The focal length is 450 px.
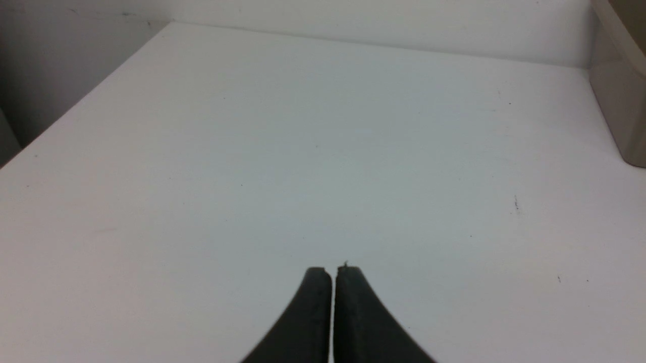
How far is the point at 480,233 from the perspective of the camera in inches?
12.94

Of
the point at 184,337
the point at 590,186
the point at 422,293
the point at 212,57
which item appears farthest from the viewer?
the point at 212,57

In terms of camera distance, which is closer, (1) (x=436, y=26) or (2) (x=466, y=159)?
(2) (x=466, y=159)

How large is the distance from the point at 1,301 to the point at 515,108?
45.1 centimetres

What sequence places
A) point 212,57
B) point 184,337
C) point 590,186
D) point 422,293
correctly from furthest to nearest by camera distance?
1. point 212,57
2. point 590,186
3. point 422,293
4. point 184,337

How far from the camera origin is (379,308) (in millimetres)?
93

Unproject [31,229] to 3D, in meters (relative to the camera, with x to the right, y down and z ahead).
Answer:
(-0.199, 0.029, 0.310)

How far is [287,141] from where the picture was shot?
1.312 feet

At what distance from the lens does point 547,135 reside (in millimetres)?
425

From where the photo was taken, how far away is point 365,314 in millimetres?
90

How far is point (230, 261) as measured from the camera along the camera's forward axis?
11.75 inches

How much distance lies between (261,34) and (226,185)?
0.922 ft

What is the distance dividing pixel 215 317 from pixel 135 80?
0.30 metres

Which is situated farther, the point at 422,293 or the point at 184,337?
the point at 422,293

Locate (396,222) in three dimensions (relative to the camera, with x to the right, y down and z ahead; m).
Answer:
(0.052, 0.025, 0.333)

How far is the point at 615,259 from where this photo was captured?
0.32 meters

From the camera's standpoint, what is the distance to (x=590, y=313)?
0.28 m

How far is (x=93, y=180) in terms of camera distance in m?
0.35

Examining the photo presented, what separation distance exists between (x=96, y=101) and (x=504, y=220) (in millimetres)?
375

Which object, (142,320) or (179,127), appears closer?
(142,320)

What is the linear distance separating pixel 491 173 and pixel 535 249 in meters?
0.08

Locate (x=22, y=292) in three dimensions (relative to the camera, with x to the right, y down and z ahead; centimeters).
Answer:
(-18.1, 6.3, 27.3)

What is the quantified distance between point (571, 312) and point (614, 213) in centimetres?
11.3
